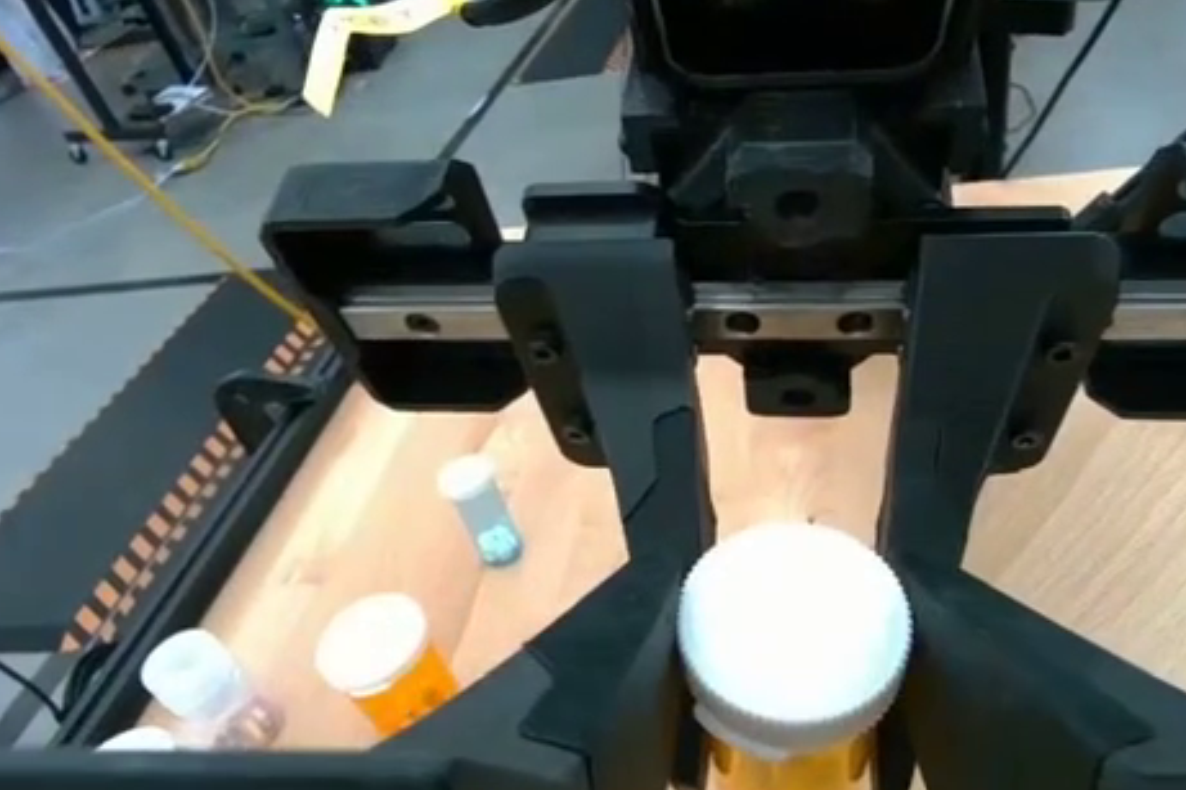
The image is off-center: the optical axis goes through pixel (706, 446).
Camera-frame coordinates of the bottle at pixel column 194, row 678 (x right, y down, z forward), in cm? -22.2, 10.1, 35.7
